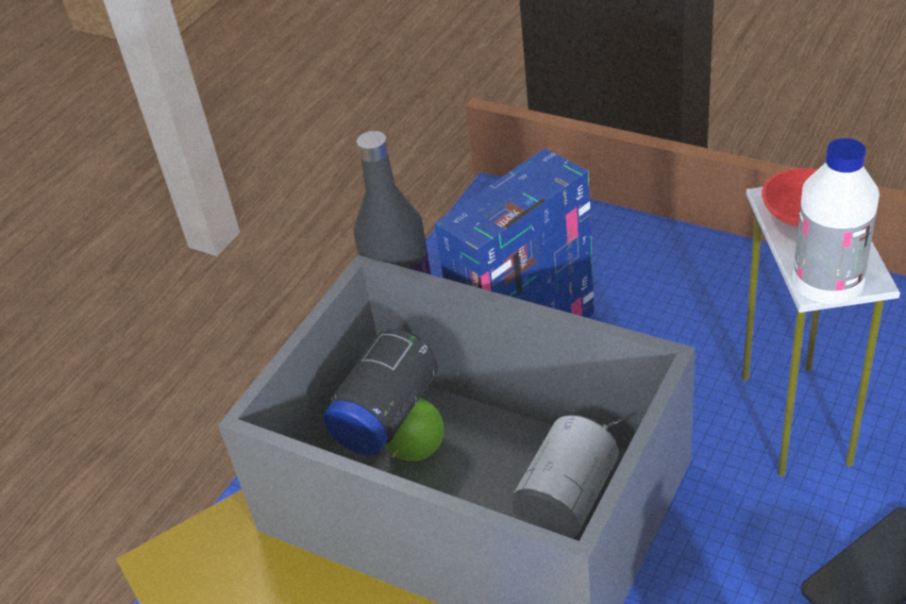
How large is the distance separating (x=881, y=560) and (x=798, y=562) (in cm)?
7.6

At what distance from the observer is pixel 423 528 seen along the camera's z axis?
3.568 feet

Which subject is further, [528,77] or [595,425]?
[528,77]

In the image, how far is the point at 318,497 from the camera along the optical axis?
114.5 cm

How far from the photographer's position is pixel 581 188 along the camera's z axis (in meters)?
1.299

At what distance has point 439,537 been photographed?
1085 millimetres

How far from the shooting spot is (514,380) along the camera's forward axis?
1295mm

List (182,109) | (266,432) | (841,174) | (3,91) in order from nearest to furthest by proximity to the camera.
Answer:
(841,174), (266,432), (182,109), (3,91)

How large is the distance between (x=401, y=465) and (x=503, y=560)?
0.872 ft

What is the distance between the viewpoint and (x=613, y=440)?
122.2cm

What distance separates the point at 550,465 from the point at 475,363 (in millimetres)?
173

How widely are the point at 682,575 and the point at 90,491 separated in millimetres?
1588

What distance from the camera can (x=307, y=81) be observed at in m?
3.448

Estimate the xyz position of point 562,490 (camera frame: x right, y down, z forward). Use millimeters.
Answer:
(106, 182, 1164)

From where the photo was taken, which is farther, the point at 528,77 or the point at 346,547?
the point at 528,77

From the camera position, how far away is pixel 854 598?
3.670 ft

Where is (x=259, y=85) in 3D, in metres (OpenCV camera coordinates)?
(-0.558, -0.623, 3.461)
